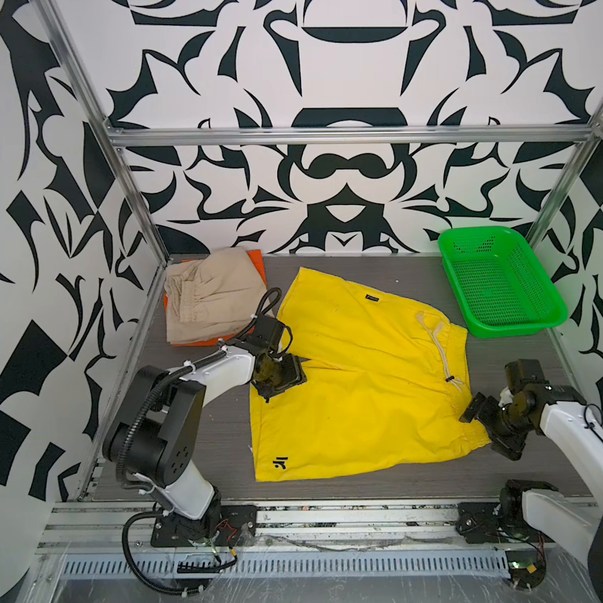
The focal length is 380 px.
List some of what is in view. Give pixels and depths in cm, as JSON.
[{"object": "orange shorts", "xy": [256, 255], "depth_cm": 124.2}, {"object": "aluminium base rail", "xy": [66, 529], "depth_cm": 76.6}, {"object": "green plastic basket", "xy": [499, 285], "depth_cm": 116.2}, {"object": "aluminium frame crossbar", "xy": [262, 134], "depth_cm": 97.1}, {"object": "white cable duct", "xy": [464, 563], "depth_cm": 71.6}]
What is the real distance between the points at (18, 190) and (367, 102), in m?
0.74
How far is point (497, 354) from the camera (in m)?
1.01
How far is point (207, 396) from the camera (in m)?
0.56
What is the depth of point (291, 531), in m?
0.75
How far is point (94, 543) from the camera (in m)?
0.74
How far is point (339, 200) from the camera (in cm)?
112.3
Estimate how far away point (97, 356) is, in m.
0.94
